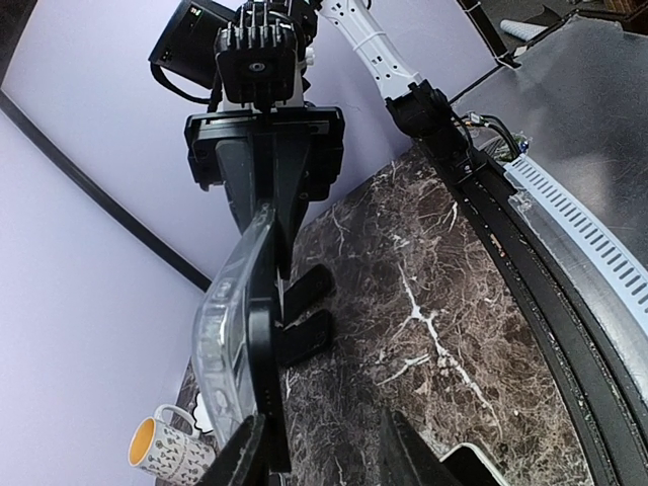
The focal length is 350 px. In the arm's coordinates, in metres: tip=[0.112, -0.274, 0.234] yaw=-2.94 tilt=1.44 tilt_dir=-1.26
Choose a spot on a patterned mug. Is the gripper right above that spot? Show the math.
Patterned mug: pixel (163, 451)
Going straight down, the gripper lands at: (324, 428)
Gap right in the picture ≈ -0.409 m
Gap up in the picture ≈ 0.124 m (measured in the arm's xy plane; from this camera angle, the point appears below the landing spot)
Picture right, in the arm's axes = (cos(yaw), sin(yaw)) = (cos(-2.94), sin(-2.94)) = (-0.980, -0.200)
Picture up, in the arm's axes = (-sin(yaw), cos(yaw)) = (0.200, -0.980)
Move = gap right × picture right + gap up × picture up = -0.409 × (-0.980, -0.200) + 0.124 × (0.200, -0.980) = (0.426, -0.040) m
Target = tip + move = (0.112, -0.274) + (0.426, -0.040) = (0.538, -0.314) m
Length of the move = √(0.426² + (-0.040)²) = 0.428 m
Lined up (within 0.02 m)? 0.428 ≥ 0.02, so no
